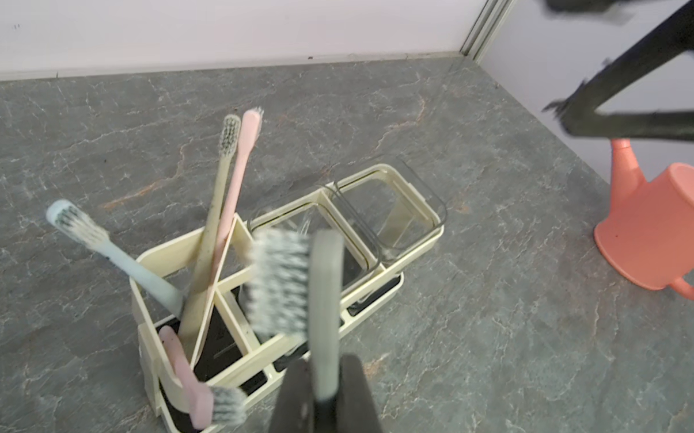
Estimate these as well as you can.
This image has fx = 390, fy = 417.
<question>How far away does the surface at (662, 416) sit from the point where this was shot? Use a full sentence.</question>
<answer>Relative to the camera, the surface at (662, 416) sits at a depth of 16.6 inches.</answer>
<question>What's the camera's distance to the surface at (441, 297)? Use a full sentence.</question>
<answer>From where the picture was taken, the surface at (441, 297) is about 16.3 inches away.</answer>
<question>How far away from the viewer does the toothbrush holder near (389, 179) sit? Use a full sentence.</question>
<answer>The range from the camera to the toothbrush holder near (389, 179) is 14.0 inches.</answer>
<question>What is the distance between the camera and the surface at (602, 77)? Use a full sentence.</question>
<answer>Along the camera's viewing axis, the surface at (602, 77) is 6.4 inches out.</answer>
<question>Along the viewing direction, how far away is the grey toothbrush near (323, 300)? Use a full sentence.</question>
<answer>Looking through the camera, the grey toothbrush near (323, 300) is about 3.1 inches away.</answer>
